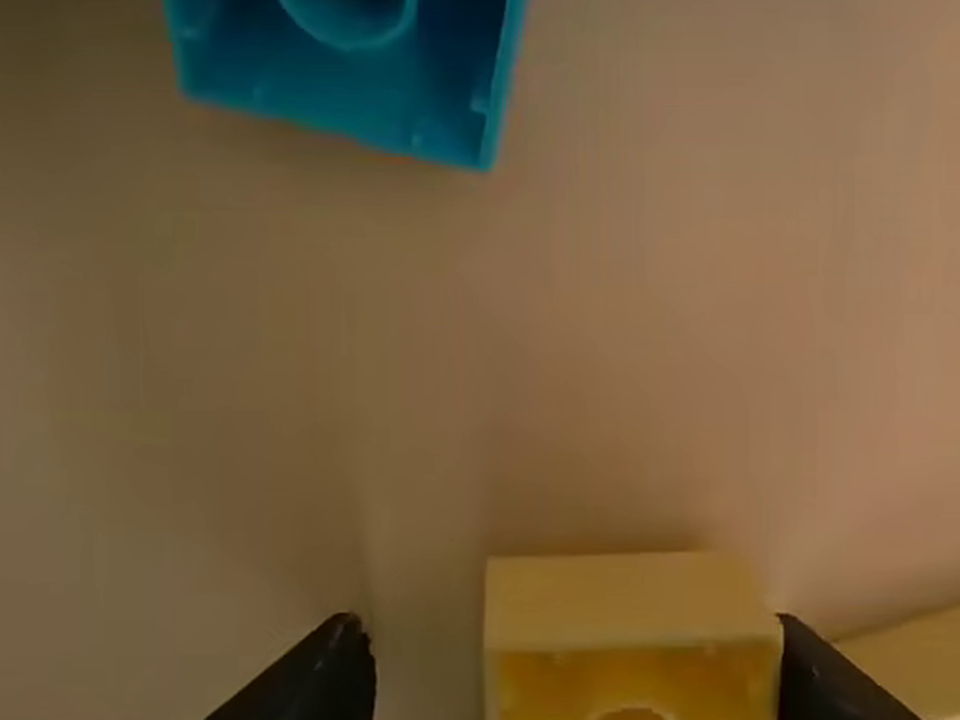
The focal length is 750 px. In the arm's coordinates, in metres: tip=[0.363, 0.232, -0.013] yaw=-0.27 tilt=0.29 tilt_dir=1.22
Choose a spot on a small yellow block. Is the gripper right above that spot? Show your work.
Small yellow block: pixel (625, 602)
Where the gripper would land: (560, 657)
Gap right in the picture ≈ 0.008 m
Gap up in the picture ≈ 0.009 m
Picture right, in the arm's axes = (cos(yaw), sin(yaw)) = (cos(-0.27), sin(-0.27)) = (0.964, -0.267)
Picture up, in the arm's axes = (-sin(yaw), cos(yaw)) = (0.267, 0.964)
Move = gap right * picture right + gap up * picture up = 0.008 * (0.964, -0.267) + 0.009 * (0.267, 0.964) = (0.010, 0.007) m
New position = tip + move = (0.363, 0.232) + (0.010, 0.007) = (0.373, 0.239) m
Length of the move = sqrt(0.010^2 + 0.007^2) = 0.012 m
Lined up (within 0.02 m)? 0.012 < 0.02, so yes
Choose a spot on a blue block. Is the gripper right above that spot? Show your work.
Blue block: pixel (357, 46)
Where the gripper would land: (560, 657)
Gap right in the picture ≈ -0.019 m
Gap up in the picture ≈ 0.069 m
Picture right, in the arm's axes = (cos(yaw), sin(yaw)) = (cos(-0.27), sin(-0.27)) = (0.964, -0.267)
Picture up, in the arm's axes = (-sin(yaw), cos(yaw)) = (0.267, 0.964)
Move = gap right * picture right + gap up * picture up = -0.019 * (0.964, -0.267) + 0.069 * (0.267, 0.964) = (0.000, 0.072) m
New position = tip + move = (0.363, 0.232) + (0.000, 0.072) = (0.363, 0.304) m
Length of the move = sqrt(0.000^2 + 0.072^2) = 0.072 m
Lined up (within 0.02 m)? 0.072 >= 0.02, so no
